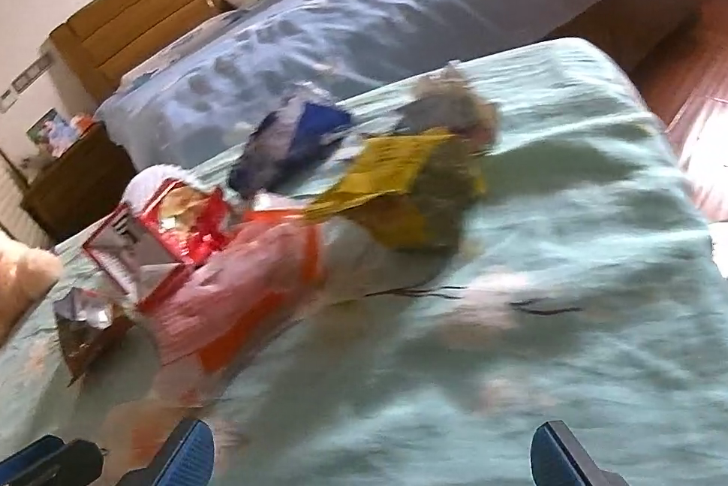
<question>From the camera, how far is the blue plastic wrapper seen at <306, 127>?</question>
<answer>About 0.306 m</answer>
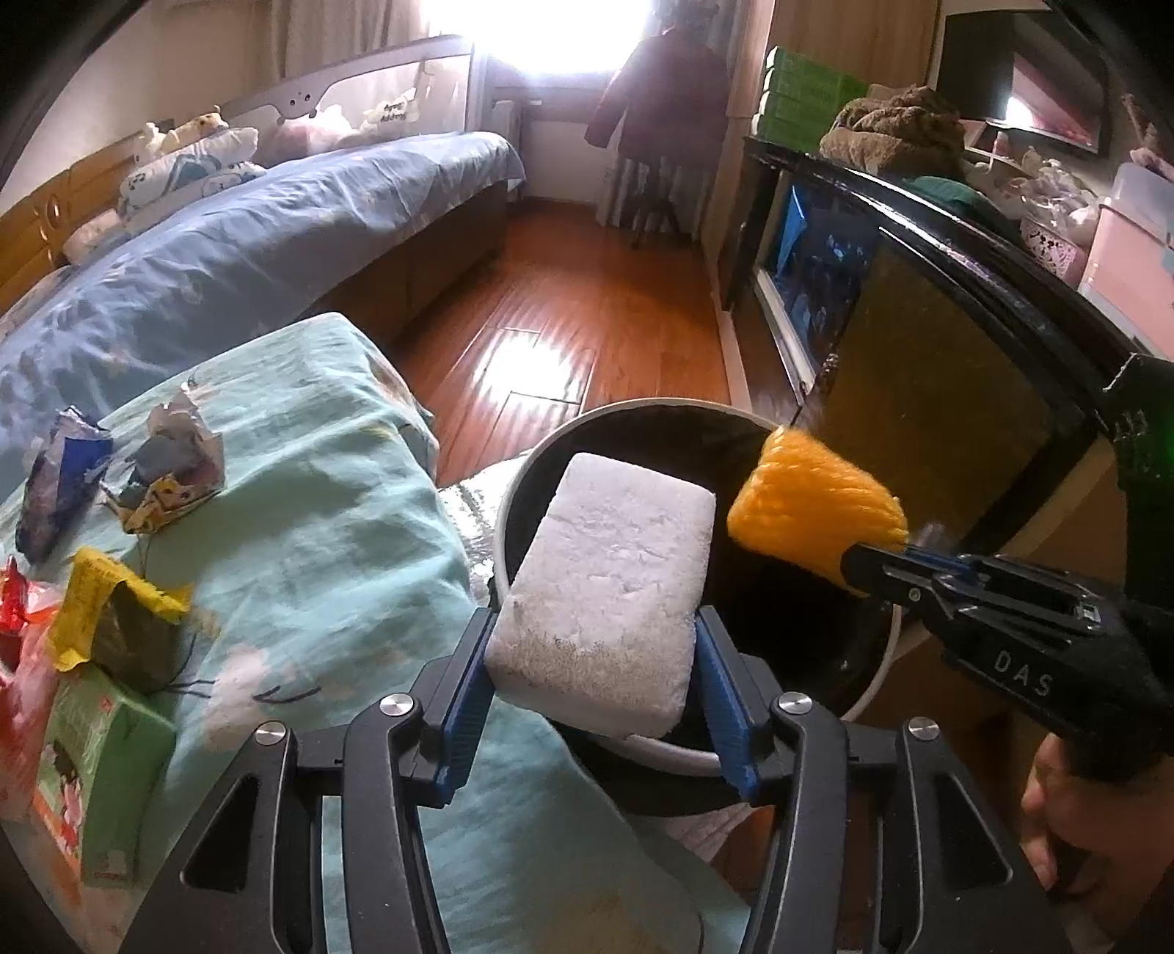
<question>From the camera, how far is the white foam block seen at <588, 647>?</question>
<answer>About 0.104 m</answer>
